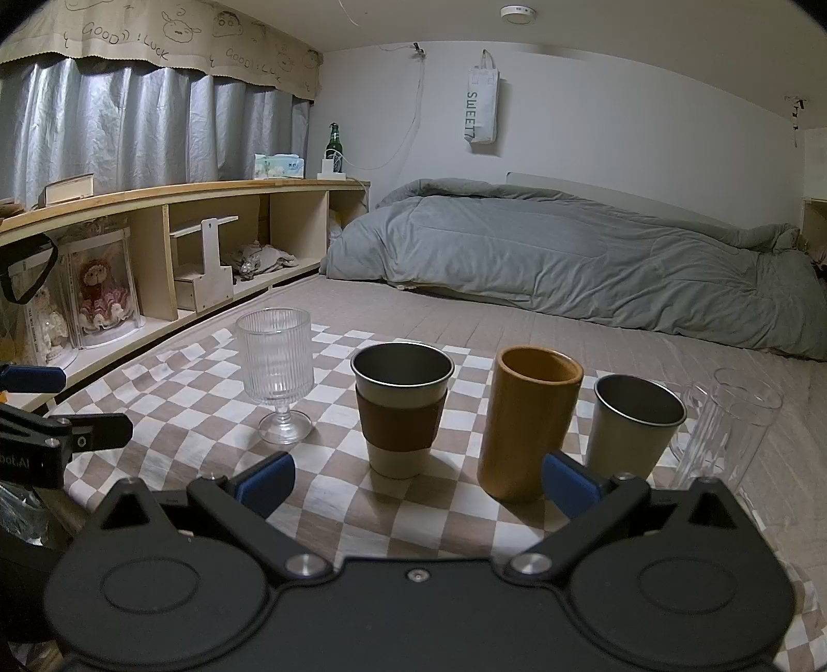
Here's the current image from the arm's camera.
Moving the brown cup @ (x=535, y=388) horizontally to reach the checkered cloth @ (x=194, y=416): right or left?

left

left or right: which way does the plain metal cup @ (x=633, y=428) go to reach the checkered cloth @ (x=194, y=416)?

left

The plain metal cup @ (x=633, y=428) doesn't move, so does the checkered cloth @ (x=194, y=416) have to travel farther from the camera or closer to the camera to get to it?

closer

Is the brown cup @ (x=535, y=388) at a smaller or larger distance from the camera than the checkered cloth @ (x=194, y=416)? Say closer or farther.

closer

Is the width of the brown cup @ (x=535, y=388) larger than 3 centimetres? True or false?

true

